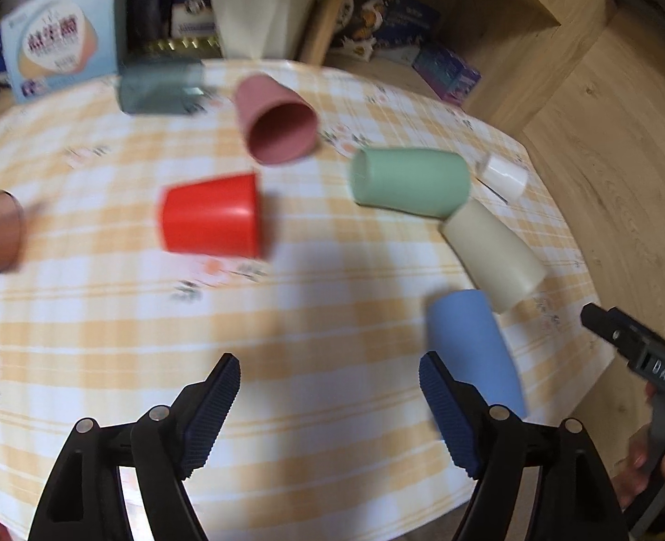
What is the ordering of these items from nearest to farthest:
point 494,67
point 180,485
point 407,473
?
1. point 180,485
2. point 407,473
3. point 494,67

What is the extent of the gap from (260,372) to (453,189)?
0.228 meters

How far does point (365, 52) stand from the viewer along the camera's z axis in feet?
1.757

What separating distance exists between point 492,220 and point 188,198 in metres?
0.263

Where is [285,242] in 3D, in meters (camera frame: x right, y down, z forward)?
(-0.038, -0.023, 0.230)

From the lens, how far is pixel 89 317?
15.1 centimetres

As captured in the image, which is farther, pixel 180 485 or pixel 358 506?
pixel 358 506

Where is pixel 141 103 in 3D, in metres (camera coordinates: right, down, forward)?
(-0.213, -0.191, 0.228)

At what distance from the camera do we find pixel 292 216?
244 mm

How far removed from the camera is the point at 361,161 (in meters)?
0.248

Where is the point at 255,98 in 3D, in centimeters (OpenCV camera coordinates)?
(-7.0, -15.8, 22.2)

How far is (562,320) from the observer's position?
31.8 cm

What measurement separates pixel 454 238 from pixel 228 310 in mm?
218

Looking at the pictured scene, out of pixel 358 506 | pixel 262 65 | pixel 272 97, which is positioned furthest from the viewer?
pixel 262 65

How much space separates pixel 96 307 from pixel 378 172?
251 mm

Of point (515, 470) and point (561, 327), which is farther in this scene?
point (561, 327)

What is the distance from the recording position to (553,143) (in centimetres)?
47.8

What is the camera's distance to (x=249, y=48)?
336mm

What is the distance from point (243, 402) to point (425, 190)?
0.228 meters

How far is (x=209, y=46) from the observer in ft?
1.362

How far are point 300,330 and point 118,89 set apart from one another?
12.81 inches

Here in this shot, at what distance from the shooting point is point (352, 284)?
232 mm

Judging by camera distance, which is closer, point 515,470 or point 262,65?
point 515,470
